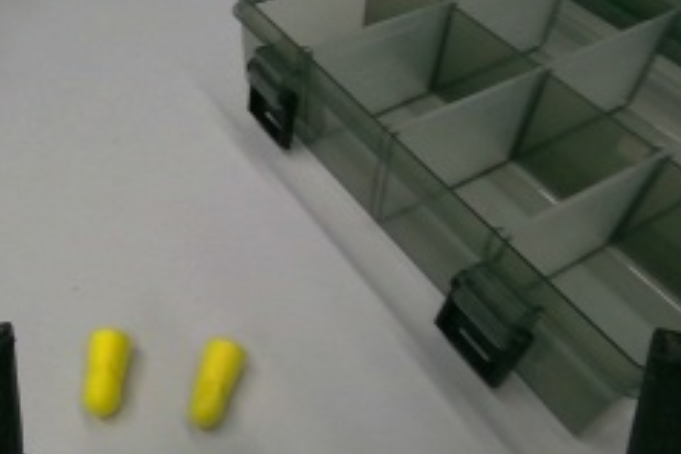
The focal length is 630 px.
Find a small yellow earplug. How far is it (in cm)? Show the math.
Location: (222, 369)
Edges: (204, 430), (228, 341)
Span in the image = sqrt((228 - 204)^2 + (430 - 341)^2) = 92 px
True span ≈ 2.6 cm
Depth = focal length * true span / span in the image = 630 * 2.6 / 92 = 17.8 cm
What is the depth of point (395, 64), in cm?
23.8
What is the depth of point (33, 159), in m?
0.249
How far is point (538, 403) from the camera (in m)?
0.179
